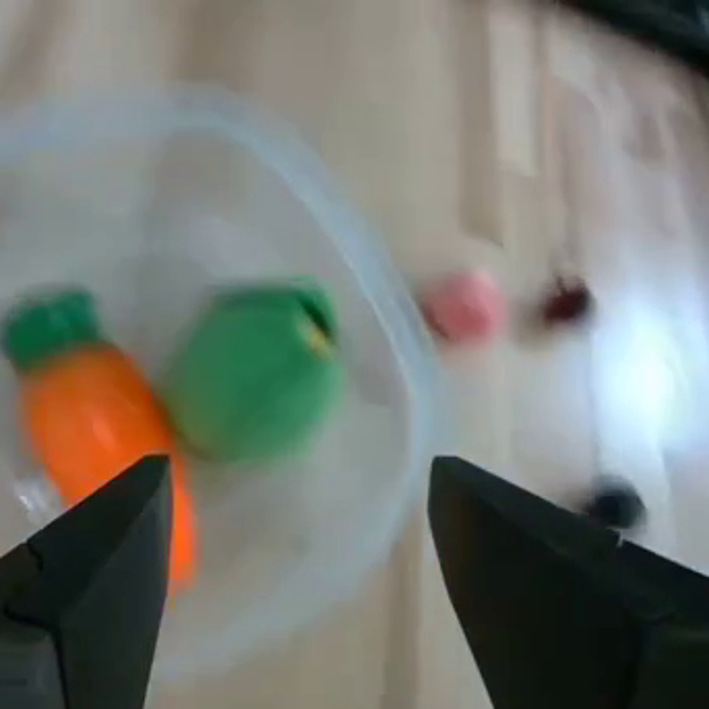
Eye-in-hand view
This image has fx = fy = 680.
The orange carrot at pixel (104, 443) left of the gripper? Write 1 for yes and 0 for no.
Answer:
1
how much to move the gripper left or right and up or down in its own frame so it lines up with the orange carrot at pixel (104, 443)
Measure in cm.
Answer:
5.4 cm to the left / 3.2 cm down
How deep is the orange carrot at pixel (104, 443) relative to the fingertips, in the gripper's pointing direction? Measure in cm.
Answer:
7.7 cm
